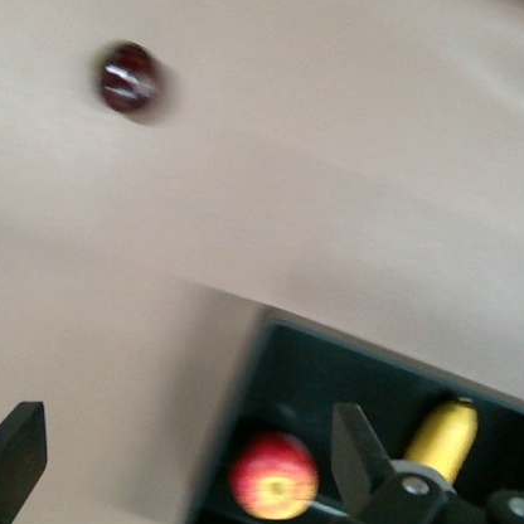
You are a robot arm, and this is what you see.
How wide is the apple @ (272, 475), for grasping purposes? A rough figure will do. 8 centimetres
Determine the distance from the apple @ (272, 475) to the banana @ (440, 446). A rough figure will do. 16 centimetres
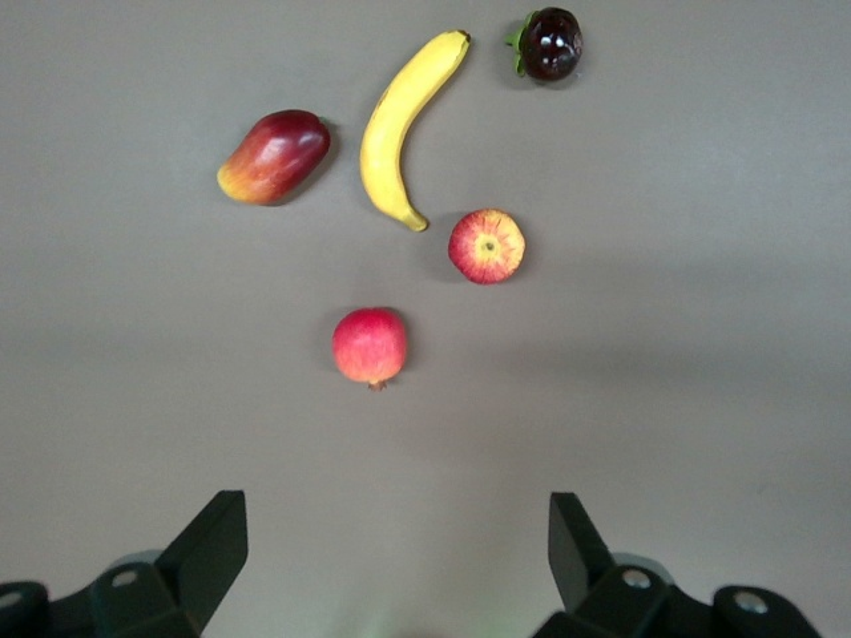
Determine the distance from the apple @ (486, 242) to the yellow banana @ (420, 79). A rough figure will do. 17 centimetres
